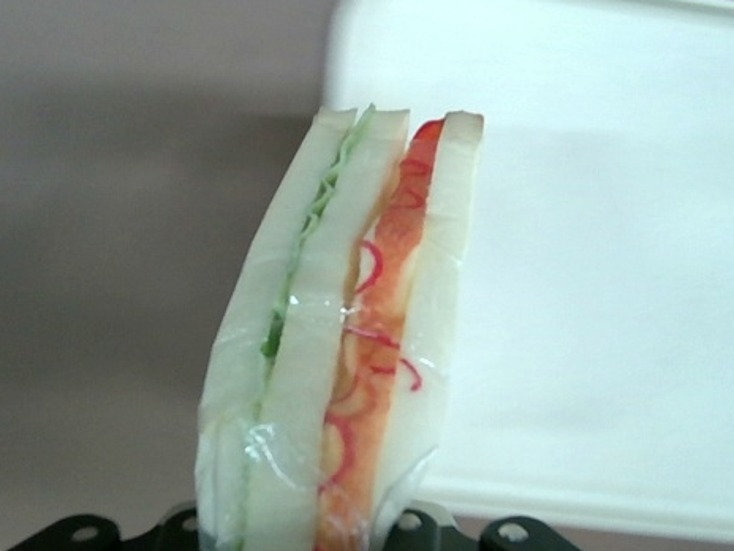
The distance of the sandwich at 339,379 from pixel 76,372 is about 26 cm.
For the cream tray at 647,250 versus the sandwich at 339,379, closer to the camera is the sandwich.
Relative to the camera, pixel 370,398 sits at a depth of 10 cm.
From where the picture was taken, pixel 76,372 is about 31 cm away.
